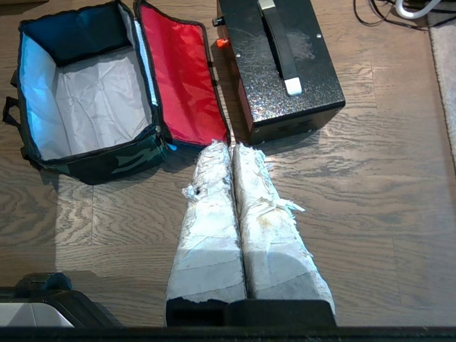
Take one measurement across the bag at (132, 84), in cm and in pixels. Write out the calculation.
Real size ≈ 47.1 cm
Edges: (3, 115), (211, 66)
Apparent size = √((211 − 3)² + (115 − 66)²) = 214 px
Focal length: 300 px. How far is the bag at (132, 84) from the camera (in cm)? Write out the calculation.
Distance from the camera = focal length × real size / apparent size = 300 × 47.1 / 214 = 66.0 cm
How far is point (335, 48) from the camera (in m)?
0.654
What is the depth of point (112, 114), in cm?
64.9
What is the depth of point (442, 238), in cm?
57.9
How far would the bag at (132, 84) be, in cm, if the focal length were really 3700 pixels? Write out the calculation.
Distance from the camera = focal length × real size / apparent size = 3700 × 47.1 / 214 = 814.3 cm
